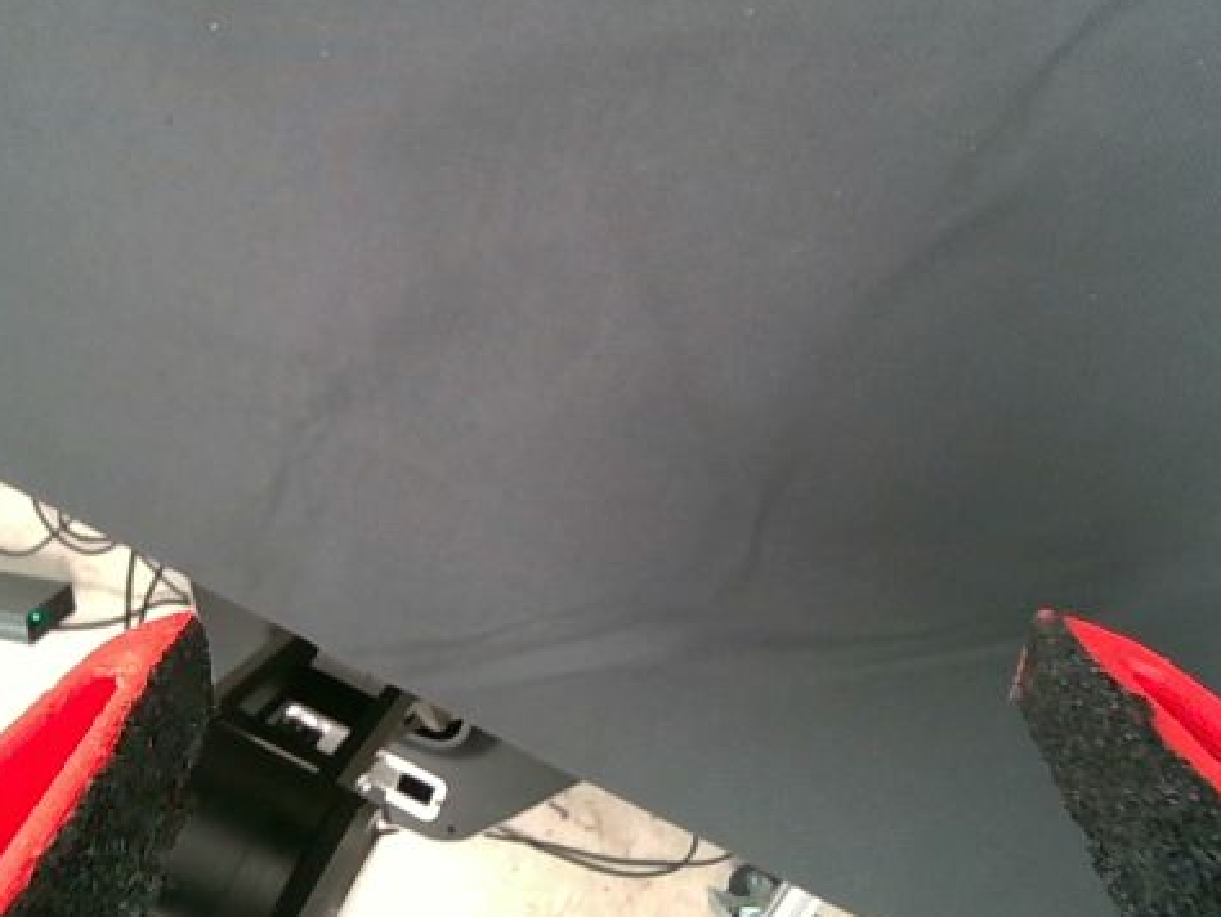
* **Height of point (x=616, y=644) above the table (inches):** 0.0
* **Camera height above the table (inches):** 8.7
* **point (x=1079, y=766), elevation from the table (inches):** 5.4
